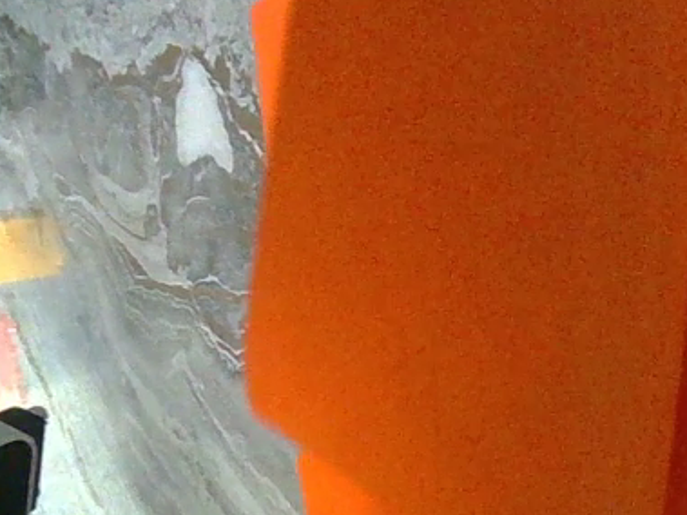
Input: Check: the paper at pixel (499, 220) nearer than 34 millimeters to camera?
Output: Nope.
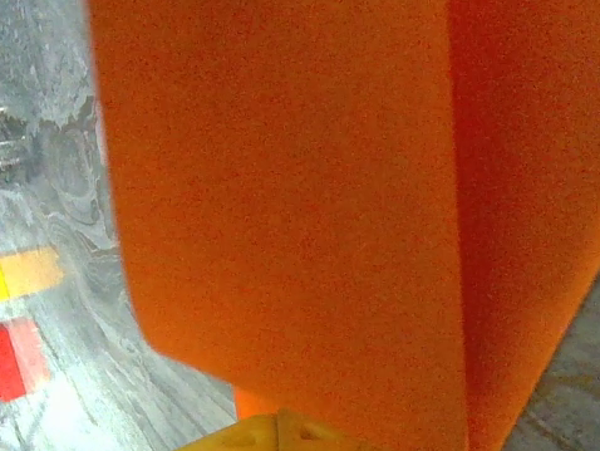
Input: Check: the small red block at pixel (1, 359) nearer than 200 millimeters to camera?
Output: Nope.
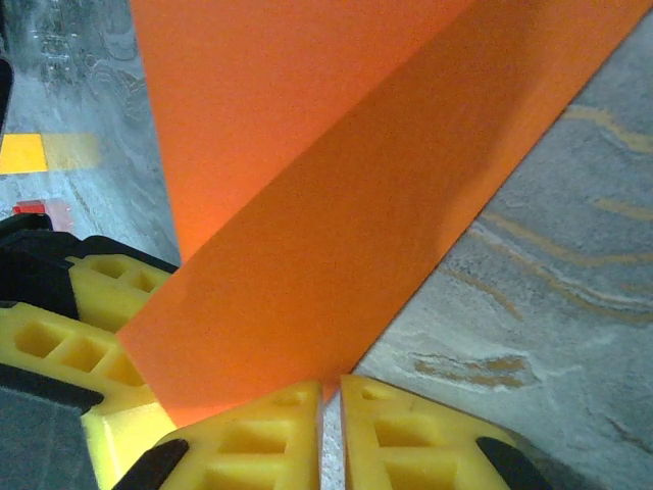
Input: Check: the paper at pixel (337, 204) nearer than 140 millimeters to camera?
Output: Yep.
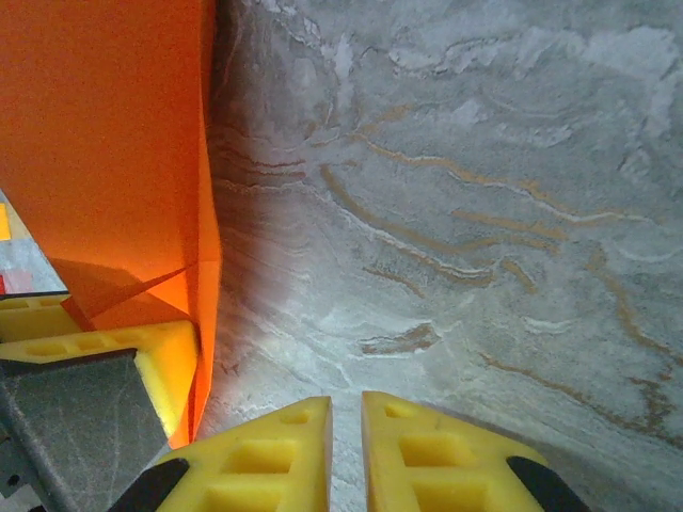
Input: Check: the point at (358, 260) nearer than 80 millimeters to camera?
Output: Nope.
